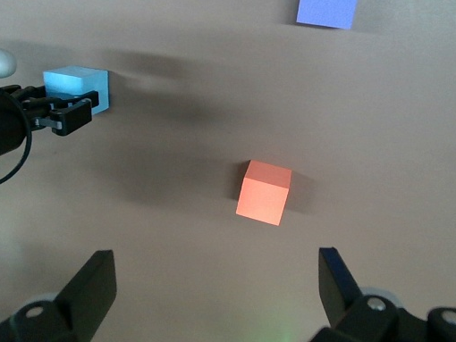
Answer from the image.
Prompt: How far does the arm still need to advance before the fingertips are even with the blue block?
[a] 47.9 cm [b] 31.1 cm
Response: [b] 31.1 cm

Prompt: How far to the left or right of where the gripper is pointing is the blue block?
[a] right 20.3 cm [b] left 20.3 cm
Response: [b] left 20.3 cm

